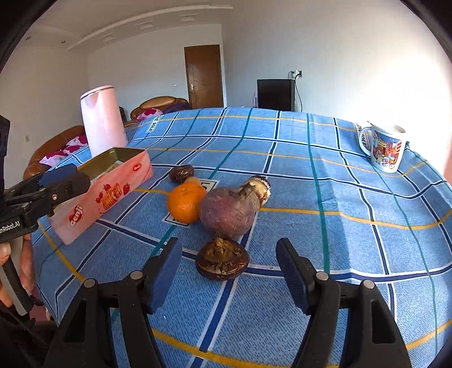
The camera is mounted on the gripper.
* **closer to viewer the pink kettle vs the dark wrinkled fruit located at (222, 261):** the dark wrinkled fruit
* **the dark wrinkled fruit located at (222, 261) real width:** 3.6 cm
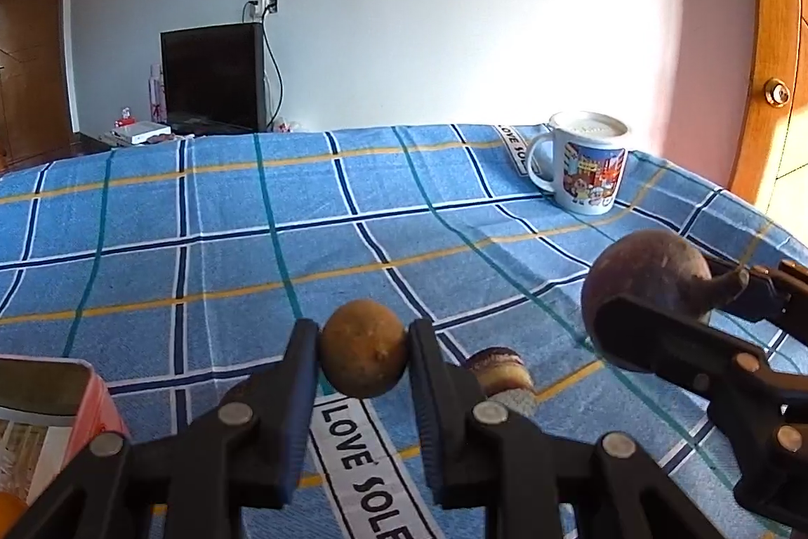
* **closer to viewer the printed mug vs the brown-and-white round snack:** the brown-and-white round snack
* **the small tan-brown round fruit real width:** 2.3 cm
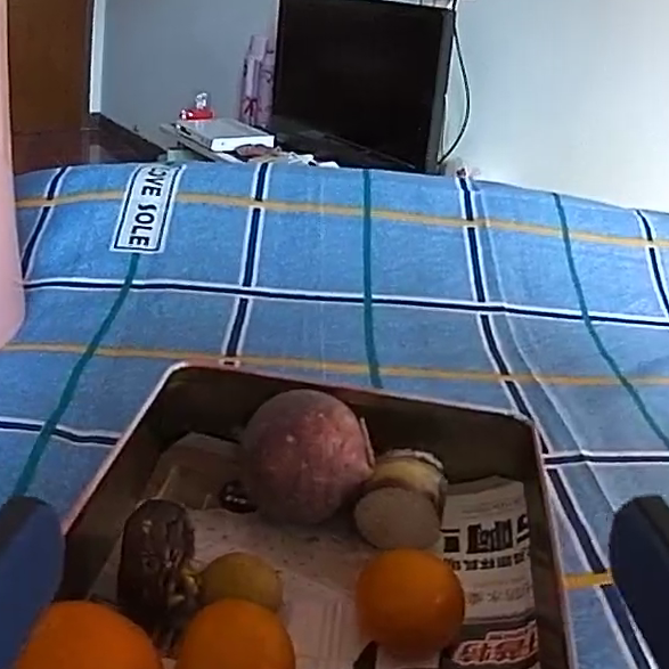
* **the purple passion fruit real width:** 5.0 cm
